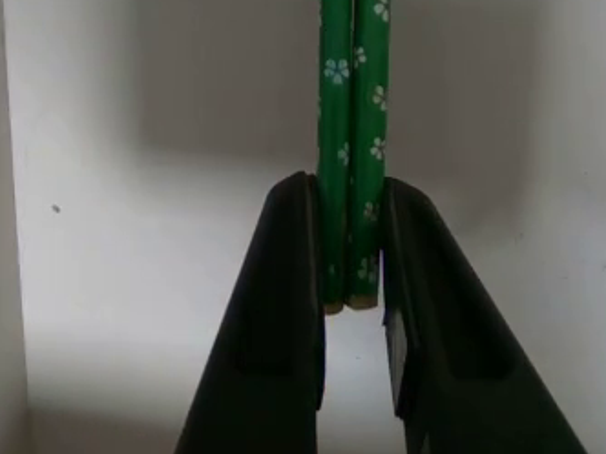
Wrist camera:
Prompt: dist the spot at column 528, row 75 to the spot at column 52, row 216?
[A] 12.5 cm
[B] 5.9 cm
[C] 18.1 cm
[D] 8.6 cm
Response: A

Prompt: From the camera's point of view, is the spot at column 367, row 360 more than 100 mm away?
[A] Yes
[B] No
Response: A

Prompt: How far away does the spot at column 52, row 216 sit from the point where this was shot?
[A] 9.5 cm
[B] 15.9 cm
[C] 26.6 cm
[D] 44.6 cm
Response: B

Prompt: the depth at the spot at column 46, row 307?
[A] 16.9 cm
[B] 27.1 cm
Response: A

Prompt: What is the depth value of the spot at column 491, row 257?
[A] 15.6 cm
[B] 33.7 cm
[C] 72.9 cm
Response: A

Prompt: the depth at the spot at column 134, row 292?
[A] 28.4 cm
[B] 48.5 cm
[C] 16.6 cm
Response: C

